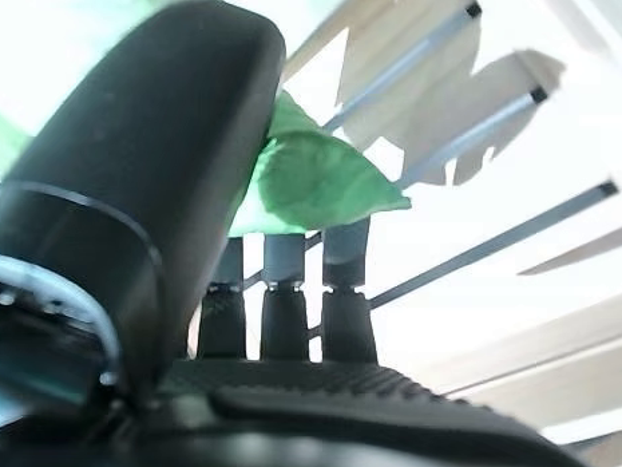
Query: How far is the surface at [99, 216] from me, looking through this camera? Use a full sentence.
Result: Relative to the camera, the surface at [99, 216] sits at a depth of 5.3 cm.
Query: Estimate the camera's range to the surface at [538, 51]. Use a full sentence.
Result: The distance from the camera to the surface at [538, 51] is 27.9 cm.
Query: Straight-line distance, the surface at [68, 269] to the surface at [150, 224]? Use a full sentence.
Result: The segment joining the surface at [68, 269] and the surface at [150, 224] has a length of 1.3 cm.
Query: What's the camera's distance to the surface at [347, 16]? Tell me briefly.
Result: The surface at [347, 16] sits 33.9 cm from the camera.
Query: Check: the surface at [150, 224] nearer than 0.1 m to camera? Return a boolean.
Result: True
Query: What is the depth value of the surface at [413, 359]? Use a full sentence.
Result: The distance from the camera to the surface at [413, 359] is 36.6 cm.
